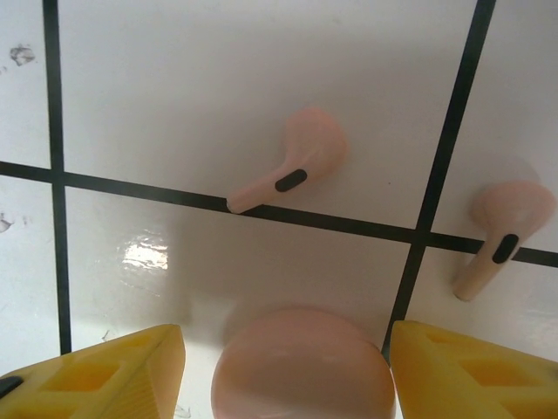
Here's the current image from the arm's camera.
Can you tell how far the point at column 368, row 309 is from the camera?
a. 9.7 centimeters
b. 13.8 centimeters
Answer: a
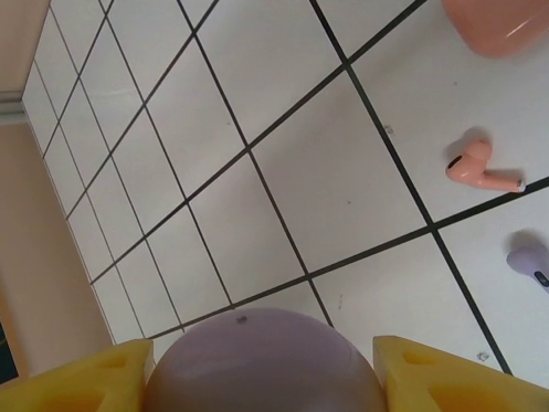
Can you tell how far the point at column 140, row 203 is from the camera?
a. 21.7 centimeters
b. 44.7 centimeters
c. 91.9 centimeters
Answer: b
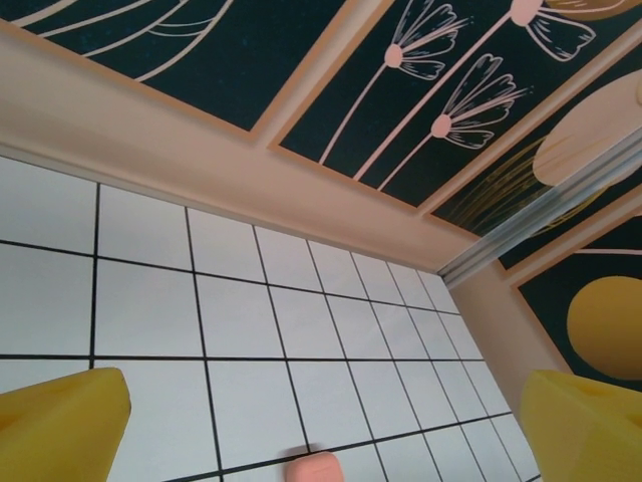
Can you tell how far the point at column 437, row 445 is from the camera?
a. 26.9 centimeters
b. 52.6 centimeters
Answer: b
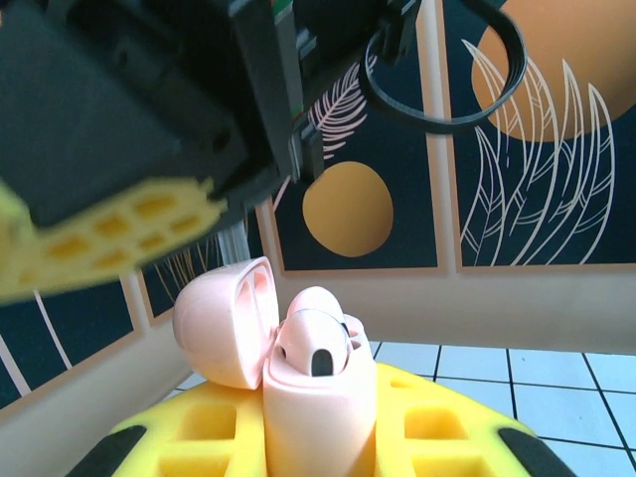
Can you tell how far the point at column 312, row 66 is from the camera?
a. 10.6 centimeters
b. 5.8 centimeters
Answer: a
